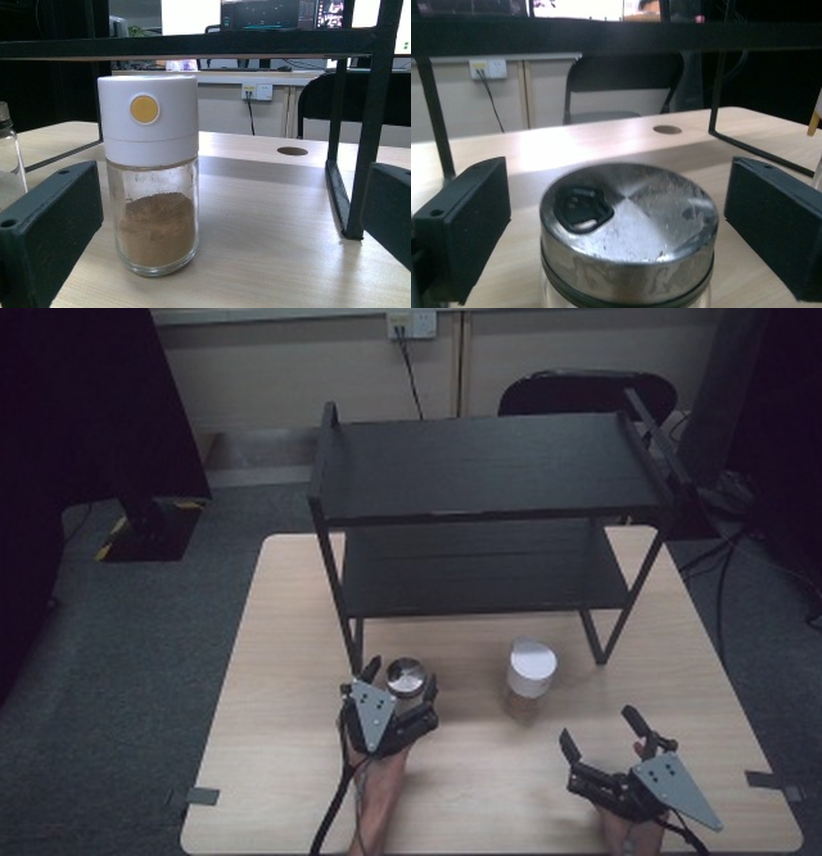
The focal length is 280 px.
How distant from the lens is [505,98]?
1494 millimetres

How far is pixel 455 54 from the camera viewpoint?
167mm

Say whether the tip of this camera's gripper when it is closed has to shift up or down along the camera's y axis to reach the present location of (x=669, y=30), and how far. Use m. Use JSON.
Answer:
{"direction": "up", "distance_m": 0.110}

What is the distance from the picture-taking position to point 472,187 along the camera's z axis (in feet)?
0.231

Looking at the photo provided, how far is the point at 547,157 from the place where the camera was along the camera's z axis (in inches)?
17.96

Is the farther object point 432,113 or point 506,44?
point 432,113

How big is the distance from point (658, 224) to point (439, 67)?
153.1cm

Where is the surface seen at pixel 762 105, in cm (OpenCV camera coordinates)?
(70.5, -23.4, 142.8)

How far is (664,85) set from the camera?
3.980 ft

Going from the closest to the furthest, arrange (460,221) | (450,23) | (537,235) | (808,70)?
(460,221), (450,23), (537,235), (808,70)

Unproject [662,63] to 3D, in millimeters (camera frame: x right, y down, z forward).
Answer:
(179, -360, 1132)

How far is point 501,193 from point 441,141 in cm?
36.6

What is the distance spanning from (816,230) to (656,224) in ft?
0.151

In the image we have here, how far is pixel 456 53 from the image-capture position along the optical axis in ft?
0.546

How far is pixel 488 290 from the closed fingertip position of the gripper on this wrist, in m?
0.174

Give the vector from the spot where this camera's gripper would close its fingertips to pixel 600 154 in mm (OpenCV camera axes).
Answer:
(-27, -6, 362)

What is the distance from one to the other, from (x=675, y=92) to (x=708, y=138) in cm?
115.0

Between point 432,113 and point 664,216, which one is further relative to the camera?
point 432,113

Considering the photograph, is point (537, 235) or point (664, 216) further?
point (537, 235)

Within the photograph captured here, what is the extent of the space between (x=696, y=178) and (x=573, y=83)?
71.6cm

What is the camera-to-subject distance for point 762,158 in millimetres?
491

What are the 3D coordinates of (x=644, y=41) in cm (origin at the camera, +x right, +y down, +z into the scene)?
(2.2, -9.1, 22.8)

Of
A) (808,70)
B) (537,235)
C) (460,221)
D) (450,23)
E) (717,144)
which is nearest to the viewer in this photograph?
(460,221)

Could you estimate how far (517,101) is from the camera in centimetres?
153.0

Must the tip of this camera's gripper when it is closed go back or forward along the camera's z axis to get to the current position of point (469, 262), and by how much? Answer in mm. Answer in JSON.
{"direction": "back", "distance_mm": 47}

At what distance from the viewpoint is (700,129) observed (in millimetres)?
631

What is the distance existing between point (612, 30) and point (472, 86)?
4.625 feet
